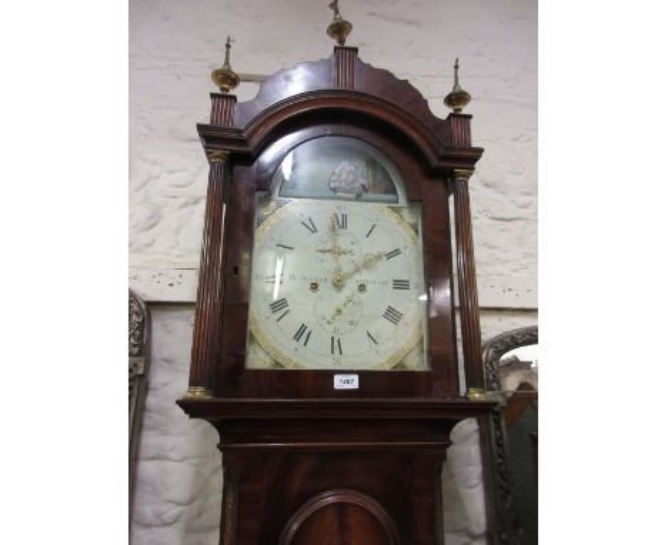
Q1. If I drew a straight line from the brass finial at 226,73 to the reeded column at 210,280, how long would it be? Answer in a sentence.
A1. Taking depth into account, the brass finial at 226,73 and the reeded column at 210,280 are 40 cm apart.

Q2. What distance is there between the painted clock dial at 337,287 and the clock hand at 357,268? Answer in a sentence.
A2. A straight line from the painted clock dial at 337,287 to the clock hand at 357,268 would be 5 cm long.

Q3. Distance of the spot at 508,298 relative to the spot at 366,237? Answer in a sentence.
A3. The actual distance between the spot at 366,237 and the spot at 508,298 is close to 52 cm.

Q4. Which one is closer to the lens, the painted clock dial at 337,287 or the spot at 436,6, in this image? Answer in a sentence.
A4. Between the spot at 436,6 and the painted clock dial at 337,287, the nearer to the camera turns out to be the painted clock dial at 337,287.

